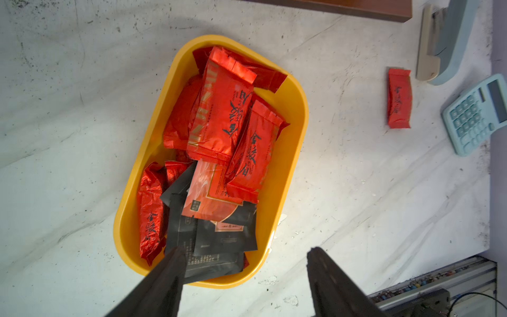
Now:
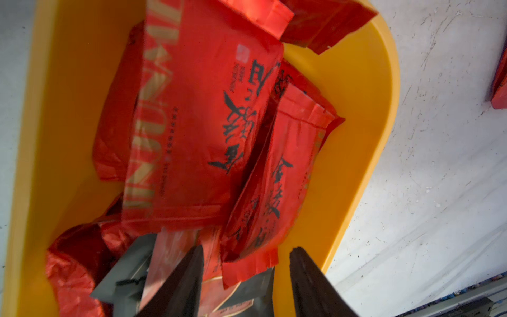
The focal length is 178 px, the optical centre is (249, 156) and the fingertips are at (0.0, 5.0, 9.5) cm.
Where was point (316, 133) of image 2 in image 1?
[272, 126]
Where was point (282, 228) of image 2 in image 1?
[257, 172]
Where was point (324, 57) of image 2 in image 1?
[276, 94]
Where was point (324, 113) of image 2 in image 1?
[276, 117]
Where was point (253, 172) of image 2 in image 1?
[241, 138]
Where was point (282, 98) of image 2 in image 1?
[253, 105]
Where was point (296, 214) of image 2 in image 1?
[265, 169]
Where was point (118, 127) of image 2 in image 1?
[182, 117]
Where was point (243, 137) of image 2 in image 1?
[237, 121]
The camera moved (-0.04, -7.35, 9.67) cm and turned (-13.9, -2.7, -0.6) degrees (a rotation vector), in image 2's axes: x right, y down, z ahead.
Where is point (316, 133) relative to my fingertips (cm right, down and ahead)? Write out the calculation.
Same point in image 1: (272, 126)
Lens distortion: small
Without the rotation = (272, 126) rotated by (13.9, 2.7, 0.6) degrees = (283, 79)
Parallax in y = 79 − 133 = -54 px
Pixels from centre = 79 − 156 = -77 px
Depth = (focal length × move down − pixels from centre × move ahead) / parallax = (178 × (-7.35) − (-77) × 9.67) / (-54) = (-1308.3 − (-744.59)) / (-54) = -563.71 / (-54) = 10.4 cm
Right of the camera = (x − centre x) × depth / focal length = (316 − 249) × 10.4 / 178 = 3.9 cm
Down from the camera = (y − centre y) × depth / focal length = (133 − 156) × 10.4 / 178 = -1.3 cm
From the fingertips = (right, down, depth) − fingertips = (3.9, -1.3, 10.4) − (0.0, 5.0, 9.5) = (3.9, -6.3, 0.9) cm
Between the fingers? no
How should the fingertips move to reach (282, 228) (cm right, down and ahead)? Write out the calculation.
Same point in image 1: (257, 172)
Lens distortion: small
Without the rotation = (257, 172) rotated by (13.9, 2.7, 0.6) degrees = (266, 129)
Parallax in y = 129 − 228 = -99 px
Pixels from centre = 129 − 156 = -27 px
Depth = (focal length × move down − pixels from centre × move ahead) / parallax = (178 × (-7.35) − (-27) × 9.67) / (-99) = (-1308.3 − (-261.09)) / (-99) = -1047.21 / (-99) = 10.6 cm
Right of the camera ≈ 2.0 cm
Down from the camera ≈ 4.0 cm
From the fingertips = (right, down, depth) − fingertips = (2.0, 4.0, 10.6) − (0.0, 5.0, 9.5) = (2.0, -1.0, 1.1) cm
Between the fingers? maybe
